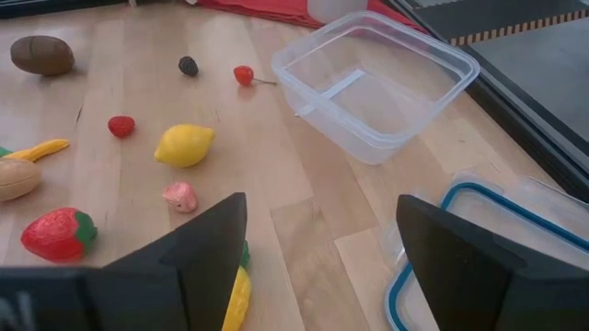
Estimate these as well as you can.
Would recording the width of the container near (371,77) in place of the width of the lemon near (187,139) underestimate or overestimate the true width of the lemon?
overestimate
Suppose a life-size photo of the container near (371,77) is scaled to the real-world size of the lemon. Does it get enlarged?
no
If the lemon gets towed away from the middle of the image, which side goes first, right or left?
left
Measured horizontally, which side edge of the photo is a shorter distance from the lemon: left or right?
left
